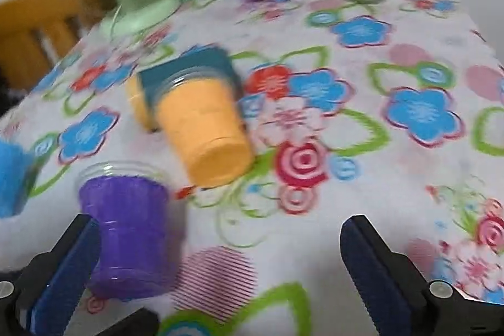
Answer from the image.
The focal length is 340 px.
### In image terms, which way, left or right, should the gripper shift to go from the purple plastic cup seen at [127, 197] over to the blue cup seen at [1, 162]?
Left.

### At a constant speed, which of the blue cup seen at [1, 162] or the purple plastic cup seen at [127, 197] would the camera reach sooner if heading straight for it?
The purple plastic cup.

### After rotating the image 180 degrees, would the purple plastic cup seen at [127, 197] be shown lower than the orange cup seen at [194, 107]?
No.

### Adding atmospheric haze in post, where far objects fade toward gray, which of the purple plastic cup seen at [127, 197] or the blue cup seen at [1, 162] would keep more of its original color?
The purple plastic cup.

### If a tool sweeps the orange cup seen at [194, 107] leftward in the camera image, does the orange cup seen at [194, 107] get closer to the blue cup seen at [1, 162]?
Yes.

